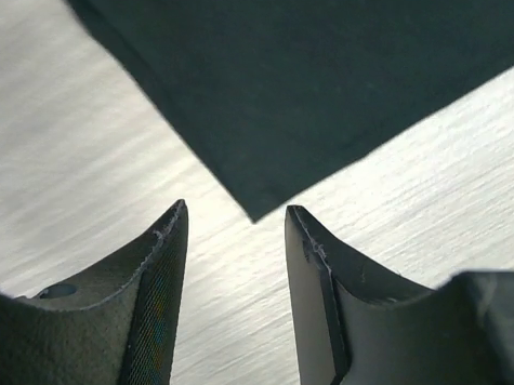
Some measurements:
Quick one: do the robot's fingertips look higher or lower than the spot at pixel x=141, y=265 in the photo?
higher
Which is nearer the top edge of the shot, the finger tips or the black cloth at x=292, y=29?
the black cloth at x=292, y=29
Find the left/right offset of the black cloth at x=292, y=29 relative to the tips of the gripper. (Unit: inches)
1.1 in to the right
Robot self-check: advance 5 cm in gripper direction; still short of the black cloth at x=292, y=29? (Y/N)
Y
